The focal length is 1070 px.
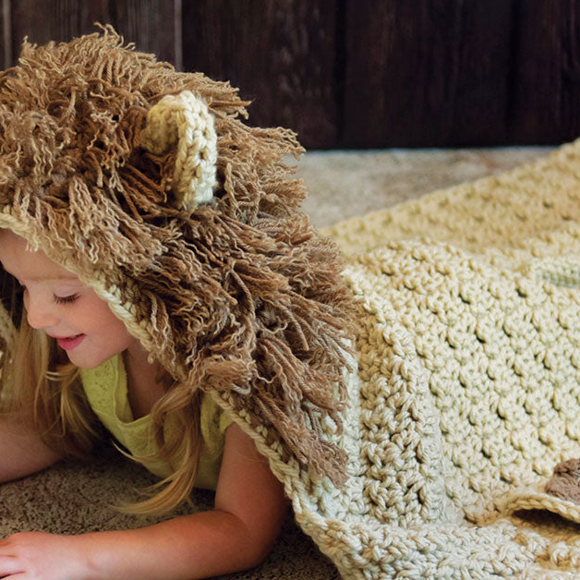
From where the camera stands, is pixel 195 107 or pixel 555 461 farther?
pixel 555 461

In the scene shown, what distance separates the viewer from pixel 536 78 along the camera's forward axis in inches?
79.4

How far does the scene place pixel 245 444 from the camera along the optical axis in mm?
978

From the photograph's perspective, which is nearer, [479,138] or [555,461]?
[555,461]

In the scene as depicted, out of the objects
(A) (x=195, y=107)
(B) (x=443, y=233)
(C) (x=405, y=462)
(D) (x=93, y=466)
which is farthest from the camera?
(B) (x=443, y=233)

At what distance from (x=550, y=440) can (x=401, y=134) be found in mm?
1059

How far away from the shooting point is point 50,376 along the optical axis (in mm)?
1120

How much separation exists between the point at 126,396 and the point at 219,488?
16cm

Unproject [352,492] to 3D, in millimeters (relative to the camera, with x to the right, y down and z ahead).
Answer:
(56, 181, 949)

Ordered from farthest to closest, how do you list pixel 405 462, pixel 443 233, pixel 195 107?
pixel 443 233
pixel 405 462
pixel 195 107

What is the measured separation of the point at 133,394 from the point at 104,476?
137 mm

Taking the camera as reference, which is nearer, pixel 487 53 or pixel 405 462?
pixel 405 462

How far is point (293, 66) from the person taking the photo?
1.99 meters

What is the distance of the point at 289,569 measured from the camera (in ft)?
3.32

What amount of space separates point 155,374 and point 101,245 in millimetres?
272

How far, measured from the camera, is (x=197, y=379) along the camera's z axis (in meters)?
0.86

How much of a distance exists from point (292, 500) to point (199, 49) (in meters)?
1.24

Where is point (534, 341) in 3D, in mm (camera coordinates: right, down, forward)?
(256, 54, 1120)

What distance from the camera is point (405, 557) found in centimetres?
89

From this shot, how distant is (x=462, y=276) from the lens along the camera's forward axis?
1111 millimetres

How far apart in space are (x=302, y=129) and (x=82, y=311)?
1.17 meters

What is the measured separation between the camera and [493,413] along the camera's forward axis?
3.53ft

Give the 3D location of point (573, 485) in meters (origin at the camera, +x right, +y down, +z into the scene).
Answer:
(0.27, 0.19, 1.01)
